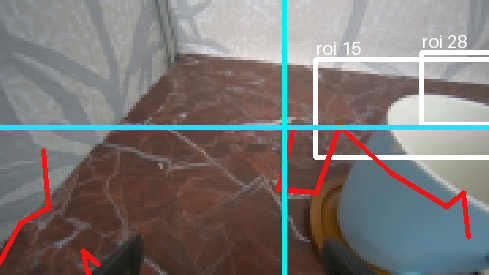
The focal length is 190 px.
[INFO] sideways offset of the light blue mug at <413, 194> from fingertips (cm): right by 8.7
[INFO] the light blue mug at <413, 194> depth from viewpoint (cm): 8.7
